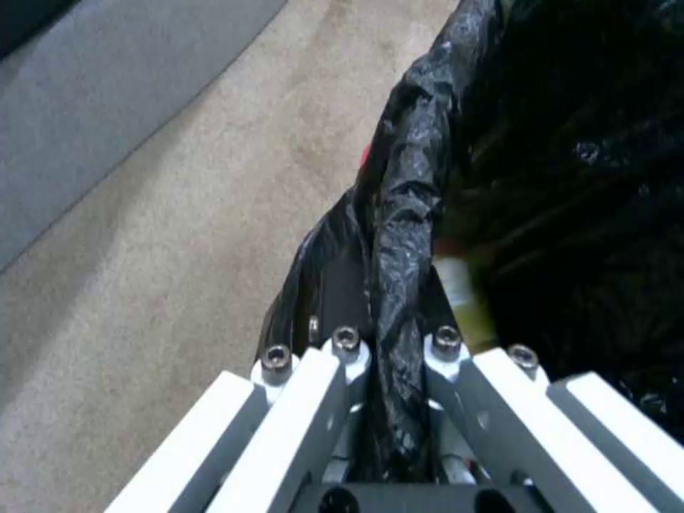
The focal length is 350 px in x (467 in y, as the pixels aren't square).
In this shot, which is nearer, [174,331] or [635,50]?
[635,50]

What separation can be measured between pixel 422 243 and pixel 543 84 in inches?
4.51

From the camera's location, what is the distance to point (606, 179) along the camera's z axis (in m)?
0.19

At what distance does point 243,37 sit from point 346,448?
0.70 metres

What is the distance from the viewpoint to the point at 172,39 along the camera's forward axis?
0.51 metres

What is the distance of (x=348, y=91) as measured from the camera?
2.221 ft

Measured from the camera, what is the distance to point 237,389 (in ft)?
0.26

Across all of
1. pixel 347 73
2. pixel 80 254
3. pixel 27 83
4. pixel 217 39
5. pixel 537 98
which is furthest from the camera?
pixel 347 73

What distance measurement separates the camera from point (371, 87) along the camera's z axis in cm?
69.0

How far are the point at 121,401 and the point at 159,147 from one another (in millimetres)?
305

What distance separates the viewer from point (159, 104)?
0.54 m

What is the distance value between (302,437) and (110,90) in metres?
0.53

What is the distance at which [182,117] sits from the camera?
588 millimetres

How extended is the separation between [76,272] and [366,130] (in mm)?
475

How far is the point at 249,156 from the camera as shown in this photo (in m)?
0.57

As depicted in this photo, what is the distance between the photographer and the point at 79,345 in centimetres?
41.4

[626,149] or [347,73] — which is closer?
[626,149]

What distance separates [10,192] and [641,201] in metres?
0.59

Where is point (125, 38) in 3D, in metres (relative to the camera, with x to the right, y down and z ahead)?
(-0.280, -0.210, 0.445)

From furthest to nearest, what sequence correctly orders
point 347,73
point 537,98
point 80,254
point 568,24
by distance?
point 347,73 > point 80,254 > point 537,98 > point 568,24

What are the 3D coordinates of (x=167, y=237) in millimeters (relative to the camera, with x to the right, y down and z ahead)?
(-247, -19, 490)

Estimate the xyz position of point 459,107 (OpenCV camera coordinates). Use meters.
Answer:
(0.043, -0.041, 0.128)

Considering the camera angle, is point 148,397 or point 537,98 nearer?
point 537,98
